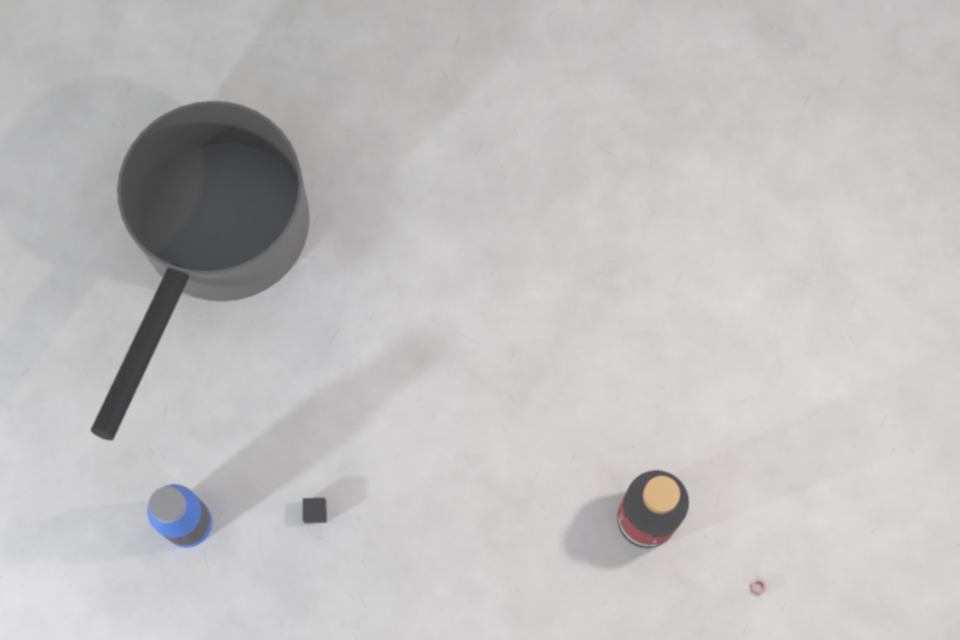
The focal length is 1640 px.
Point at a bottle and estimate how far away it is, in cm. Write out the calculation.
Pixel: (652, 509)
Opposite edges: (624, 495), (680, 523)
Size in pixels = sqrt((680 - 624)^2 + (523 - 495)^2) = 63 px
Real size: about 5.4 cm
Depth = focal length * real size / size in pixels = 1640 * 5.4 / 63 = 140.6 cm
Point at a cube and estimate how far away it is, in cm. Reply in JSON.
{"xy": [314, 510], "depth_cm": 150.4}
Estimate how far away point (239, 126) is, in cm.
157.7
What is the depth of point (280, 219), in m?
1.599
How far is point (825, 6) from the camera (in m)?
1.666
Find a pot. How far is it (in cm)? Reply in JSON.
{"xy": [205, 219], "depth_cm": 159.9}
